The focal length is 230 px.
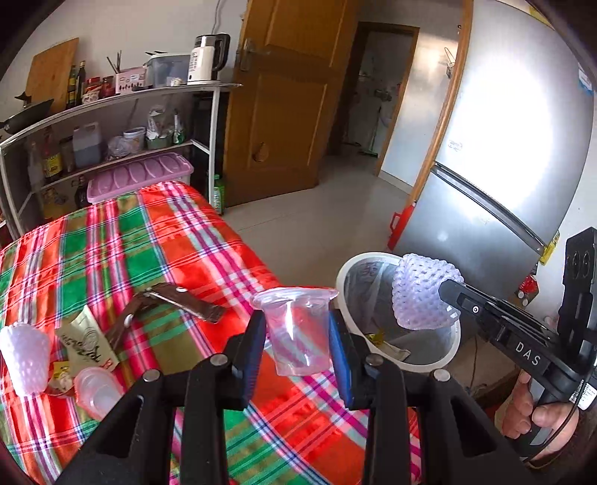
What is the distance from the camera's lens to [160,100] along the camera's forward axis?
743 mm

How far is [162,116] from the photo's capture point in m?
0.811

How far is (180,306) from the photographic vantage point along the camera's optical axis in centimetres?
19.7

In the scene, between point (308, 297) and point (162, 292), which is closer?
point (308, 297)

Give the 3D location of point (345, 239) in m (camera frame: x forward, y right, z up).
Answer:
(1.315, 0.292, 0.102)

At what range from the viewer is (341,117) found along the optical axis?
8.229 feet

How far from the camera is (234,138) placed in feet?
3.447

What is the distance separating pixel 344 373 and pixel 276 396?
120 mm

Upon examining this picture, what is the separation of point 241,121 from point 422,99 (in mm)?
1893

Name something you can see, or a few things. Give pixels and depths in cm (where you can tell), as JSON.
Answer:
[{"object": "paper packet", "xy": [88, 345]}, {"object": "clear plastic cup", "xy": [297, 332]}, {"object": "steel fridge", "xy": [496, 179]}, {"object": "brown strap", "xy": [175, 302], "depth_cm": 19.9}, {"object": "wooden door", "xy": [276, 112], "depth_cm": 109.3}, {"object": "small wrapper", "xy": [60, 377]}]

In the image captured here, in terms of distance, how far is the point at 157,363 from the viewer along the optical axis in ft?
0.523

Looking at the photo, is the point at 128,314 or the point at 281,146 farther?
the point at 281,146

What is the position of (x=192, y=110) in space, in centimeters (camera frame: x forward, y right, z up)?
(101.6, -58.3, 82.8)

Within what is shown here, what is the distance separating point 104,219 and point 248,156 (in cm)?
102.1

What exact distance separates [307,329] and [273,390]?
4.02 inches

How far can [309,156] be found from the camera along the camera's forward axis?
148.3 cm

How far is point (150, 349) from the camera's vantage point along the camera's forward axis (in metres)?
0.166

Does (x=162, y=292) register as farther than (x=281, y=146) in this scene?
No
